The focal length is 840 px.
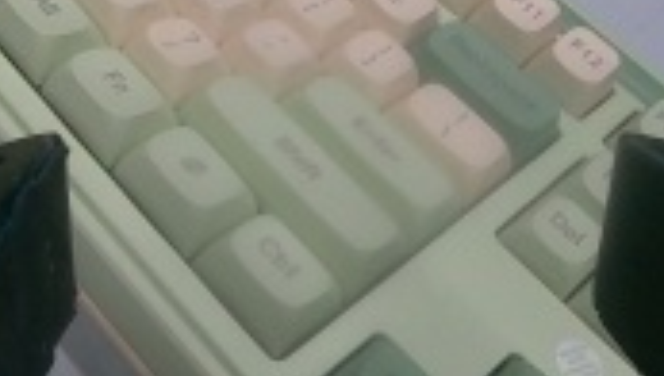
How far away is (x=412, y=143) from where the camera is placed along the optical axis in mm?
181

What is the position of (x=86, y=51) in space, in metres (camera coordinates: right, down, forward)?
(-0.048, -0.027, 0.159)

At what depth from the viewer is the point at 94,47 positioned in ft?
0.536

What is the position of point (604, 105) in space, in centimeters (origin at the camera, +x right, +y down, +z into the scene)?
(6.7, -2.0, 21.0)

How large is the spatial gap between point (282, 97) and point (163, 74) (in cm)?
2.6

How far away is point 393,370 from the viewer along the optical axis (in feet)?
0.467

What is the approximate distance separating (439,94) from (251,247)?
63mm

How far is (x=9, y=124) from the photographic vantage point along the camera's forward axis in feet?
0.503

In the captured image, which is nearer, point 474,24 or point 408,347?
point 408,347

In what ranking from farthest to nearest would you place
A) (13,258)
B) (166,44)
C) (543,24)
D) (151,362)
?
(543,24) → (166,44) → (151,362) → (13,258)

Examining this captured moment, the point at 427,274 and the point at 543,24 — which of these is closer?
the point at 427,274

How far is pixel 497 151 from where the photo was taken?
0.180 metres

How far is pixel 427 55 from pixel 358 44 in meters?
0.017

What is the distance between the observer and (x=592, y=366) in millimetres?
163

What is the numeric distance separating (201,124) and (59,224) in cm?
7.2

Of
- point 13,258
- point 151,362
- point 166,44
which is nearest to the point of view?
point 13,258

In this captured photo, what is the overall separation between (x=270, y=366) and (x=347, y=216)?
32 mm

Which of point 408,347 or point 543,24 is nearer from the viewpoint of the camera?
point 408,347

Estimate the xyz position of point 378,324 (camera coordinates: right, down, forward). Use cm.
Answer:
(0.8, 2.5, 15.3)

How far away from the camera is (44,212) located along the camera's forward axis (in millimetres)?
88

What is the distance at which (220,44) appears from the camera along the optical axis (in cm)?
17.9

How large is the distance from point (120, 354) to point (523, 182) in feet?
0.305

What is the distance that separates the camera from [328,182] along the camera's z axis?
0.161 meters
